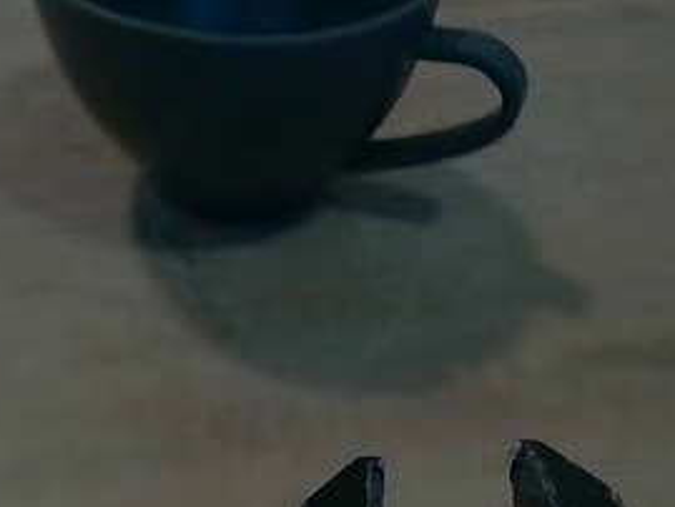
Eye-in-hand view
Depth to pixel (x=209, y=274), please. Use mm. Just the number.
248
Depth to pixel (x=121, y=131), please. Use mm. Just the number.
246
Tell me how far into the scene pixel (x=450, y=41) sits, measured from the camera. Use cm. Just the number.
24.2
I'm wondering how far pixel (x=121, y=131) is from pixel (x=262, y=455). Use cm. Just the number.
8.7
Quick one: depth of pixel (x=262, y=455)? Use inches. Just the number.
8.1
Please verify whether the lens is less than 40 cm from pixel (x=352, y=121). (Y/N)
Y
